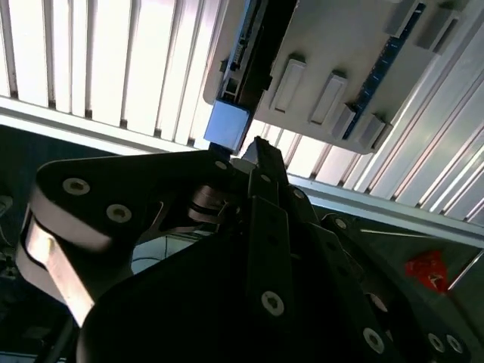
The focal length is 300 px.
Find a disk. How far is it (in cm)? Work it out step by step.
Location: (228, 125)
Opposite edges: (220, 145), (234, 105)
Apparent size = √((234 − 220)² + (145 − 105)²) = 42 px
Actual size ≈ 2.6 cm
Depth = focal length × actual size / apparent size = 300 × 2.6 / 42 = 18.6 cm
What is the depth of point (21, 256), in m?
0.088
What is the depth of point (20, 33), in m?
0.295
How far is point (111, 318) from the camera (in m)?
0.056
